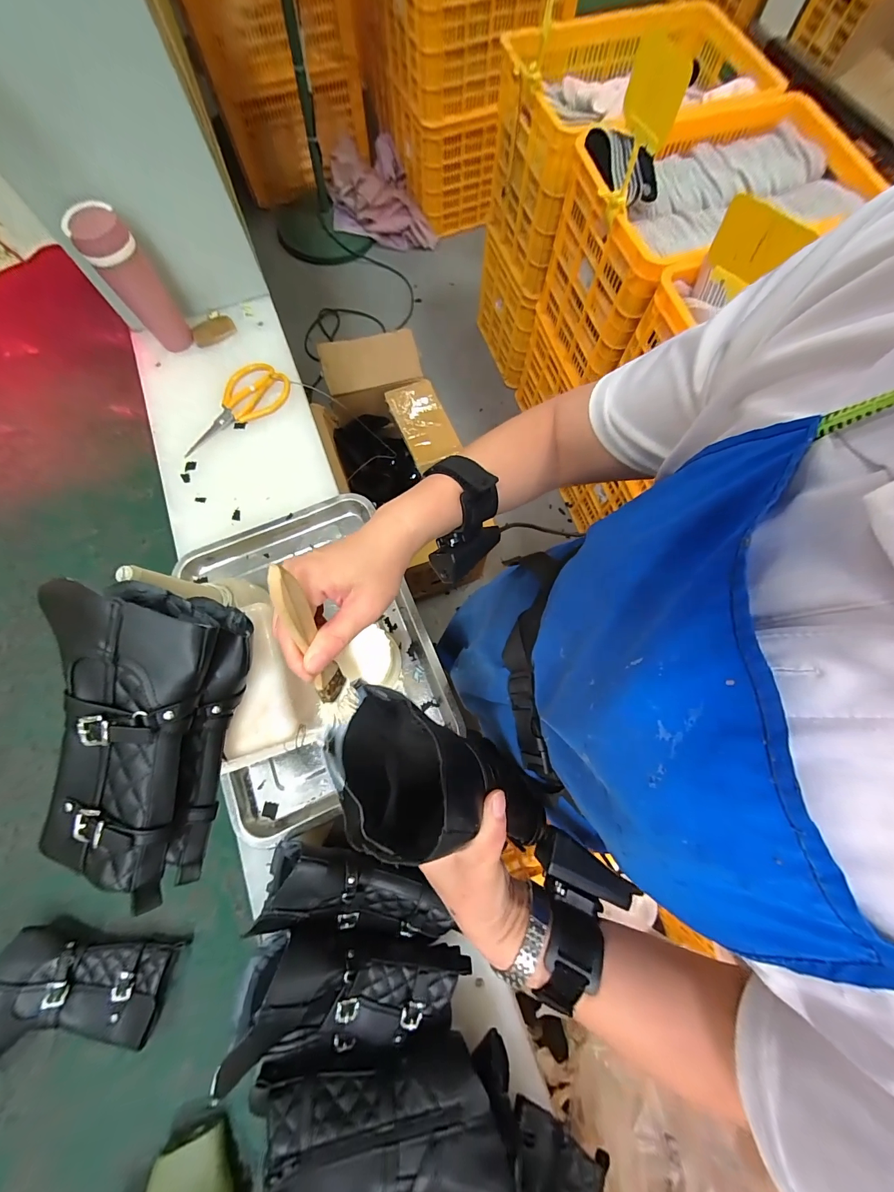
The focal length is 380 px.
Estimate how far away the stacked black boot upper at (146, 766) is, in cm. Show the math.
Opposite edges: (156, 587), (135, 914)
True span parallel to the image plane ≈ 23.5 cm
Span in the image = √((156 - 135)² + (914 - 587)²) = 328 px
Distance from the camera = focal length · true span / span in the image = 380 · 23.5 / 328 = 27.2 cm
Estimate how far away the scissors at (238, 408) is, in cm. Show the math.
Opposite edges: (187, 450), (288, 396)
True span parallel to the image plane ≈ 18.0 cm
Span in the image = √((288 - 187)² + (450 - 396)²) = 115 px
Distance from the camera = focal length · true span / span in the image = 380 · 18.0 / 115 = 59.5 cm
